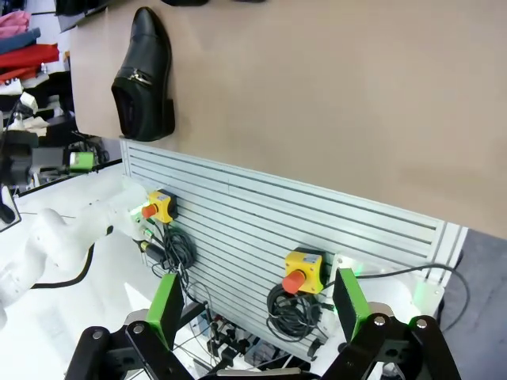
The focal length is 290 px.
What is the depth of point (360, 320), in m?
0.099
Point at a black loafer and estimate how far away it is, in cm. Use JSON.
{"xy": [145, 107], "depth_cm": 46.8}
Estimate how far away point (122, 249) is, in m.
1.430
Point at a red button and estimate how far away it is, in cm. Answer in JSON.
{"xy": [291, 284], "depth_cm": 55.1}
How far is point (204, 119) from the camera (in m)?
0.488
